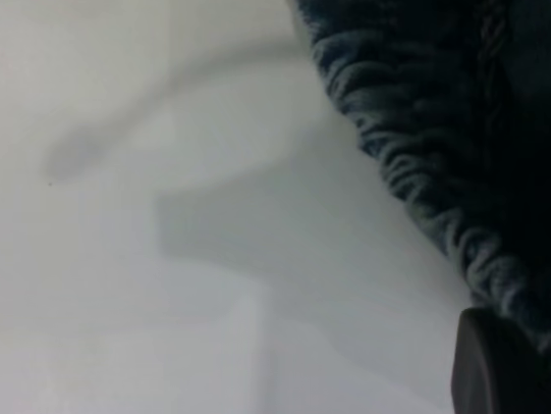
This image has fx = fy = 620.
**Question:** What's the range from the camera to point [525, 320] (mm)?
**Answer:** 124 mm

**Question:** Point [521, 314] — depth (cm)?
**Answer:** 12.3 cm

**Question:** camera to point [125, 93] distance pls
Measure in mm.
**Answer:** 156 mm

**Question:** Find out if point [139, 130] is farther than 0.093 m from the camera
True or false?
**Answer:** True

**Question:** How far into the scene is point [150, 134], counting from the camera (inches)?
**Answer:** 6.2 in

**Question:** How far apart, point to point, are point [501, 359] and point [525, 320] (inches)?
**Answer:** 1.0 in

